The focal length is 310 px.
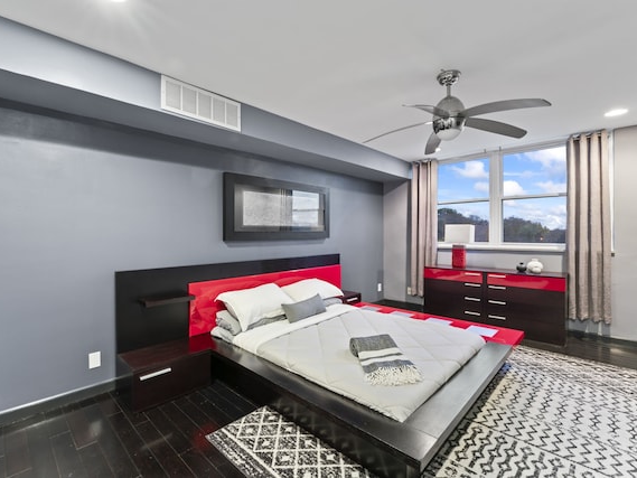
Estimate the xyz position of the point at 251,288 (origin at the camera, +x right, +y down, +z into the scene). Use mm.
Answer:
(-733, 544, 3397)

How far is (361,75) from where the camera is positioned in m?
2.34

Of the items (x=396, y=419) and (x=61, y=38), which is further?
(x=61, y=38)

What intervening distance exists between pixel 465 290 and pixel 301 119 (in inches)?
124

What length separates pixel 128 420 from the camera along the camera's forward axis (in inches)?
86.7

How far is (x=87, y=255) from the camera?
2.50 m

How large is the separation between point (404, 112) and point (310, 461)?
296 centimetres

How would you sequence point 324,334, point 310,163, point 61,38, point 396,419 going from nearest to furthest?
point 396,419 < point 61,38 < point 324,334 < point 310,163

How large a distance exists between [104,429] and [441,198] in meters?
5.05

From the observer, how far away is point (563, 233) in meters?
3.98

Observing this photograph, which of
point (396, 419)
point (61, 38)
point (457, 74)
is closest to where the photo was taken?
point (396, 419)

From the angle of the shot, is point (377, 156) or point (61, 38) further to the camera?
point (377, 156)

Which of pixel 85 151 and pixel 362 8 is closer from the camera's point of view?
pixel 362 8

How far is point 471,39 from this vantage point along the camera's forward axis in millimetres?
1891

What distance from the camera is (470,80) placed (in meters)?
2.37

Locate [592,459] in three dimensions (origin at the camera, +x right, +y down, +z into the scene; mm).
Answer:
(1593, 1278, 1732)

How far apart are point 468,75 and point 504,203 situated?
9.05 feet

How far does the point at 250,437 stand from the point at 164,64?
2.61 metres

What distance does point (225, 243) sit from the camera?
3.38m

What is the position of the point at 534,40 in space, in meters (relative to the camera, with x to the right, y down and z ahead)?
(1.37, -1.25, 1.90)

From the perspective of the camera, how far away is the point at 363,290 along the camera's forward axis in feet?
17.2

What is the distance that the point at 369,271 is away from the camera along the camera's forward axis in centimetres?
538

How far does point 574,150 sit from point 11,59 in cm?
528
